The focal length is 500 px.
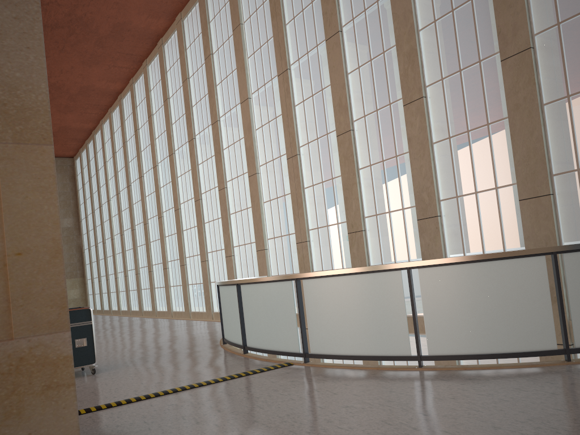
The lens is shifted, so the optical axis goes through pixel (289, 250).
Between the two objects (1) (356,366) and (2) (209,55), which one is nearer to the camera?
(1) (356,366)

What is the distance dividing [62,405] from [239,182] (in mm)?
19885

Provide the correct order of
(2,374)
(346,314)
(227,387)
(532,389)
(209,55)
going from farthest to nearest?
(209,55), (346,314), (227,387), (532,389), (2,374)

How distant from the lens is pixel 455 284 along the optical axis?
316 inches

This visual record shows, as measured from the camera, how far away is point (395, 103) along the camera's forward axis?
1570 cm

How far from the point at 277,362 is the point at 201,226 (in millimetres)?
19016

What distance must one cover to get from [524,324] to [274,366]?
179 inches

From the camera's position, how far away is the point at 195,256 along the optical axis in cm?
2989

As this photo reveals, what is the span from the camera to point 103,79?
3683cm

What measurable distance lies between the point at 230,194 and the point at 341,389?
19.1 meters

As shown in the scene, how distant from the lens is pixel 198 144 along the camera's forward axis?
28.3 m

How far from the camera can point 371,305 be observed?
8.75 meters

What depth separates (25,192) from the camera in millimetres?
5380

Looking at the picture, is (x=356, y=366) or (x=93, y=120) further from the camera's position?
(x=93, y=120)

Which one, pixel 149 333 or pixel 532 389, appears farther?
pixel 149 333

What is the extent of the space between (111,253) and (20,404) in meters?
43.4

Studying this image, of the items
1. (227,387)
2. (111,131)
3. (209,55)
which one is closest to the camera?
(227,387)

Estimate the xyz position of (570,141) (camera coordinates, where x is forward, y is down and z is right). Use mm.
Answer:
(11346, -2456, 6340)

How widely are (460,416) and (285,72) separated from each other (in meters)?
17.4

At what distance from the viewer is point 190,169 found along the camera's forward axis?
2946 centimetres

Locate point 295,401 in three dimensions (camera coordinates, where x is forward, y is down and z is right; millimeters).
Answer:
(7071, 2137, 76)

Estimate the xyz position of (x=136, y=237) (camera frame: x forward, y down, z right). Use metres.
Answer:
(39.29, -1.04, -12.01)

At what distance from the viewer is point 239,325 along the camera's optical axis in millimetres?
12008
